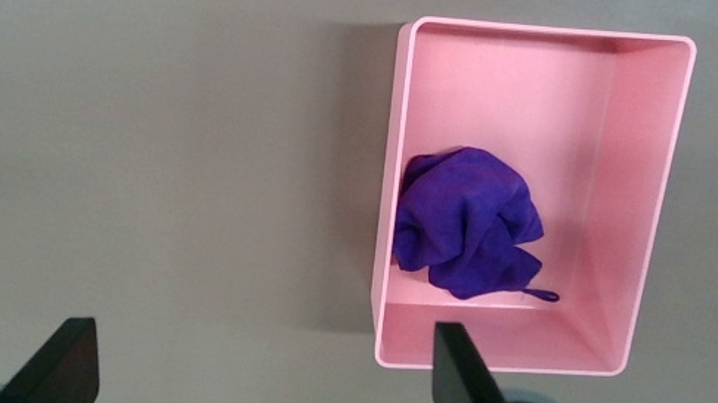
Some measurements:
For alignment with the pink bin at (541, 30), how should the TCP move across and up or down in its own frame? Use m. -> 0.209 m right and 0.103 m up
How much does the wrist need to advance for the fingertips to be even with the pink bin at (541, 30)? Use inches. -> 12.9 in
